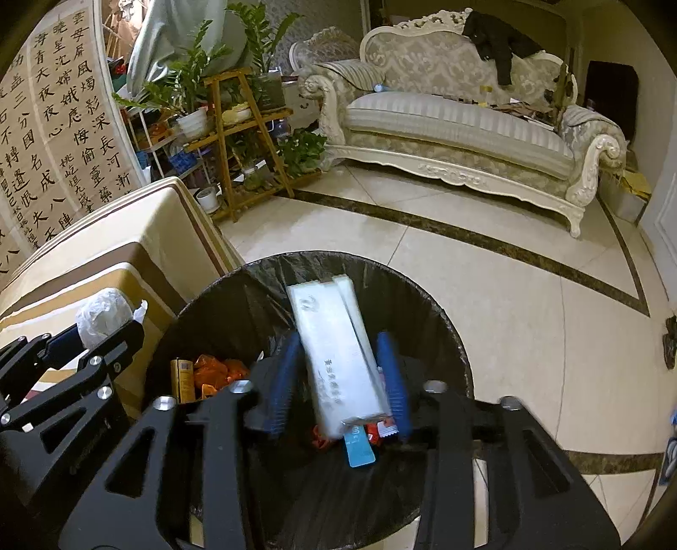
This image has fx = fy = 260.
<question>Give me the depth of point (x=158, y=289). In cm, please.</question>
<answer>It's about 22.2 centimetres away.</answer>
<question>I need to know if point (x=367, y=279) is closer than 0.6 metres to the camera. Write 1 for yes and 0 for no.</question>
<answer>1</answer>
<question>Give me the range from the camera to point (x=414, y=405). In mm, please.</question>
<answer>About 72 millimetres.</answer>
